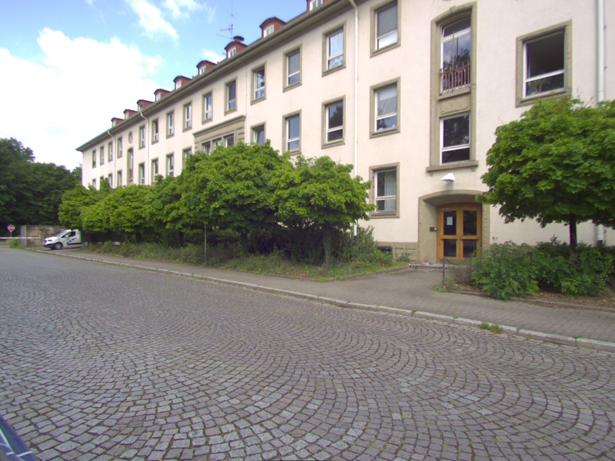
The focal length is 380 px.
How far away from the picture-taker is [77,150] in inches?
1914

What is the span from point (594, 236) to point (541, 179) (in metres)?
4.73

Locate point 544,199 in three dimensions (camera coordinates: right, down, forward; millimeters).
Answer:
(4995, -639, 8203)

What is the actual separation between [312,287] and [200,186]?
674 cm

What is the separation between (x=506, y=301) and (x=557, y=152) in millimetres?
3150

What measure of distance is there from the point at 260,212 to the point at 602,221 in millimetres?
10299

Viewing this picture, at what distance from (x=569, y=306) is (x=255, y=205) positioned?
1000 centimetres

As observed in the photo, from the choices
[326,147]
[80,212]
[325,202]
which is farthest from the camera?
[80,212]

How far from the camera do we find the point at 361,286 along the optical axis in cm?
1090

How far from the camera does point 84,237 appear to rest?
3270 centimetres

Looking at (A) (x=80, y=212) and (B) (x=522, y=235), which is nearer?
(B) (x=522, y=235)

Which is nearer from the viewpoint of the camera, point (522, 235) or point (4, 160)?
point (522, 235)

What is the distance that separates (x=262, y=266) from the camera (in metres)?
14.1

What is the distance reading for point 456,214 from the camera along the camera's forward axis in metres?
18.2

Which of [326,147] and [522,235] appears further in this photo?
[326,147]

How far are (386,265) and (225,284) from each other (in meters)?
5.98

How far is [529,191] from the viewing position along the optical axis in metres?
8.06

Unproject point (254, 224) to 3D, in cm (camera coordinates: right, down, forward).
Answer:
(-210, -23, 1512)

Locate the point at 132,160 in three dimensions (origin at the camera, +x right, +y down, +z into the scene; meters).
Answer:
(-16.92, -6.64, 36.66)

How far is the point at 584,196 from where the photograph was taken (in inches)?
311

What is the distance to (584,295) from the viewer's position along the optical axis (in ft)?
27.1

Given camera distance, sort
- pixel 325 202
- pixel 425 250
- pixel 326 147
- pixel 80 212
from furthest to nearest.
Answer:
pixel 80 212 > pixel 326 147 > pixel 425 250 > pixel 325 202

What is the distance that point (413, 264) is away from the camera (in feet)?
49.9
